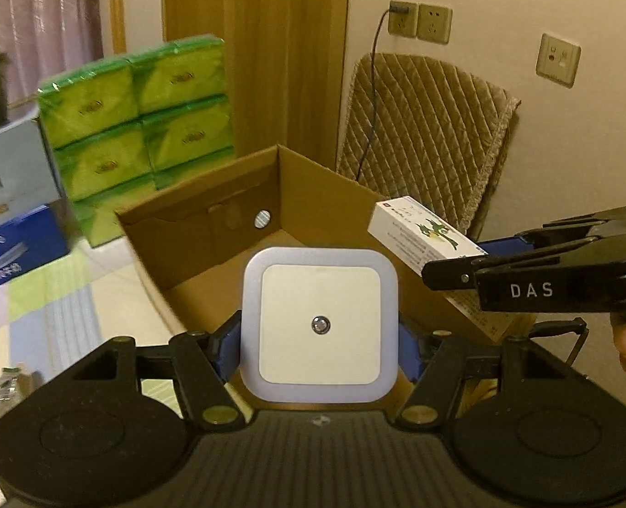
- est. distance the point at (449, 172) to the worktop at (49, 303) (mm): 770
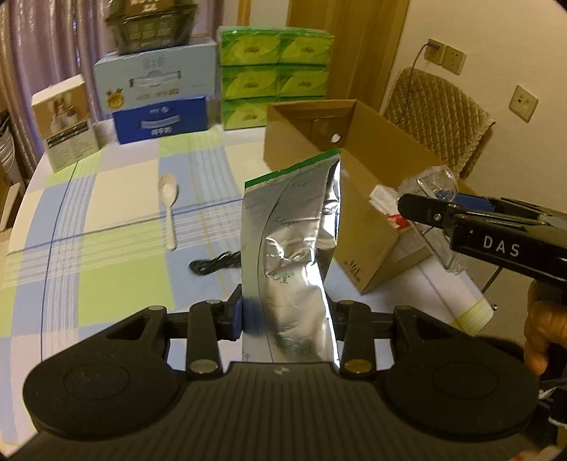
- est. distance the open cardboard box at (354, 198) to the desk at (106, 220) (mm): 398
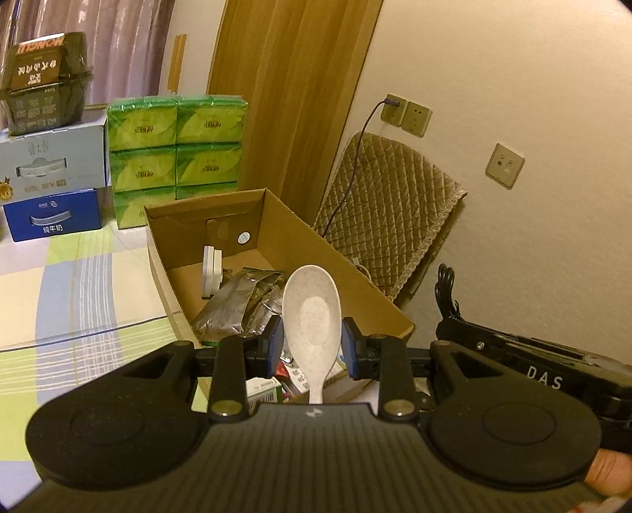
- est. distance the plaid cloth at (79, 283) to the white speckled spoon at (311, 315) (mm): 440
